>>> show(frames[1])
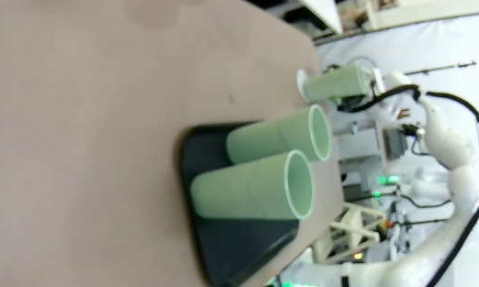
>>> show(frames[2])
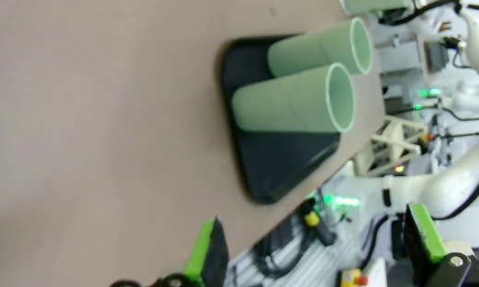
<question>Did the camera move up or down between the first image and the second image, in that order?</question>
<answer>down</answer>
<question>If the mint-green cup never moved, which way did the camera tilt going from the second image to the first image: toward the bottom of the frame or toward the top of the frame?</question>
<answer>toward the top of the frame</answer>
